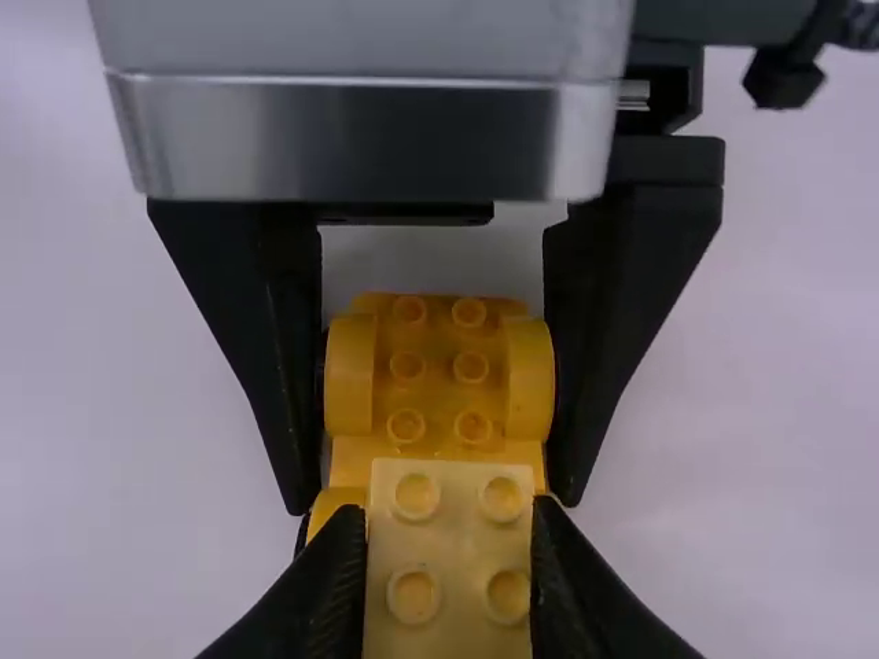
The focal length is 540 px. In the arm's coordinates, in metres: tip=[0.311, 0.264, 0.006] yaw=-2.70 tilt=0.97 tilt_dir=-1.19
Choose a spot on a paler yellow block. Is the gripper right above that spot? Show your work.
Paler yellow block: pixel (447, 563)
Spot straight below the gripper: (445, 533)
Error right in the image ≈ 0.001 m
Error up in the image ≈ -0.006 m
Image right, in the arm's axes = (cos(yaw), sin(yaw)) = (cos(-2.70), sin(-2.70)) = (-0.904, -0.427)
Image up, in the arm's axes = (-sin(yaw), cos(yaw)) = (0.427, -0.904)
Move = error right · image right + error up · image up = 0.001 · (-0.904, -0.427) + (-0.006) · (0.427, -0.904) = (-0.003, 0.005) m
New position = tip + move = (0.311, 0.264) + (-0.003, 0.005) = (0.308, 0.269) m
Distance to move = √((-0.003)² + 0.005²) = 0.006 m
Lined up (within 0.02 m)? 0.006 < 0.02, so yes
